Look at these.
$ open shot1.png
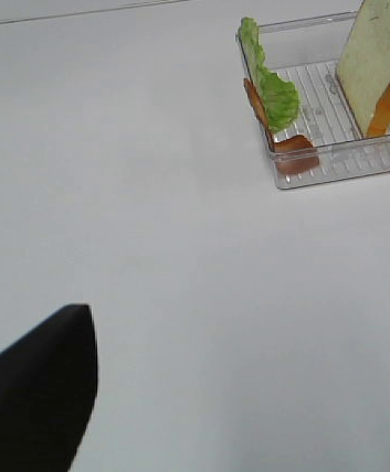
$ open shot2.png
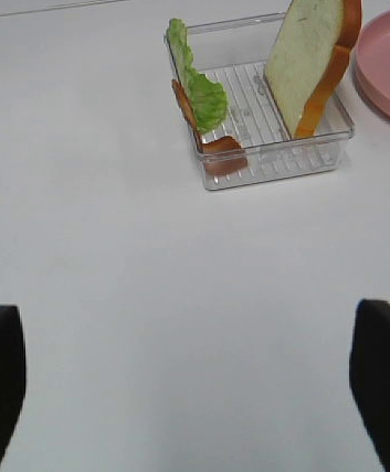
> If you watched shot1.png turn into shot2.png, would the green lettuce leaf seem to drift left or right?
left
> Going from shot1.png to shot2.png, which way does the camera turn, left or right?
right
